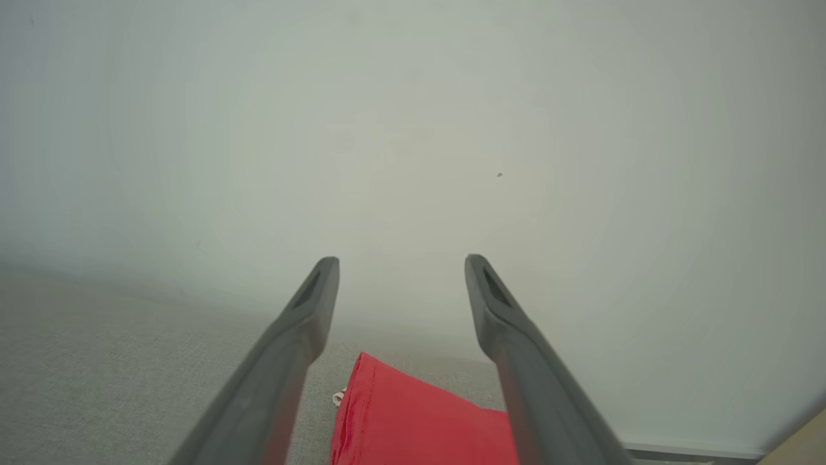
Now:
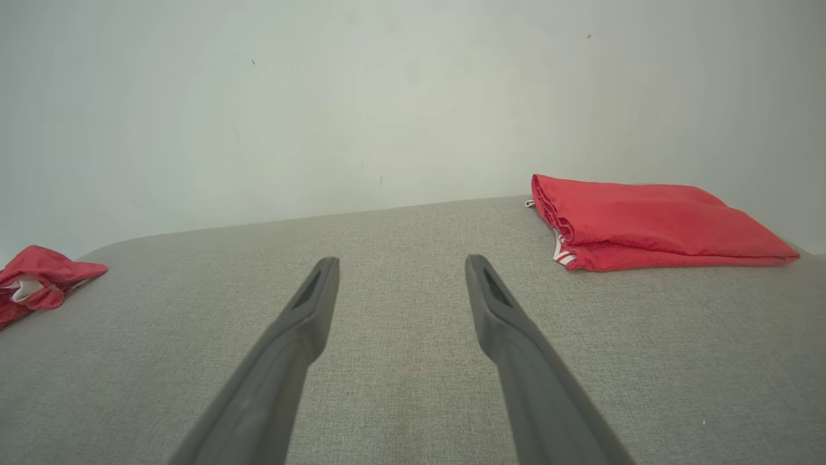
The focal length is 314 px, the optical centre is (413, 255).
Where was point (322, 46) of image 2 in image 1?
[160, 61]
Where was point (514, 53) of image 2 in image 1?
[420, 172]
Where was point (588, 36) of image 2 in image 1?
[509, 186]
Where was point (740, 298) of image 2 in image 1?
out of view
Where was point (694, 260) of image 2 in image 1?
out of view
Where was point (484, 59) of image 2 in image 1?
[382, 164]
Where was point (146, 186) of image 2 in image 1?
out of view
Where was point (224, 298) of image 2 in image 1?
out of view
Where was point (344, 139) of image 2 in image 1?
[166, 192]
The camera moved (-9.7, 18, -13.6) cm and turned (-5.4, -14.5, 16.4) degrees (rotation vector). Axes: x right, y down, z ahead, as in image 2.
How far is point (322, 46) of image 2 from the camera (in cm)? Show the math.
In image 1: (160, 61)
Lens distortion: too large to triangulate
Estimated depth ≈ 53.1 cm
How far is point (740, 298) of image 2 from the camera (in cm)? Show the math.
In image 1: out of view, so can't triangulate
Estimated depth ≈ 24.6 cm
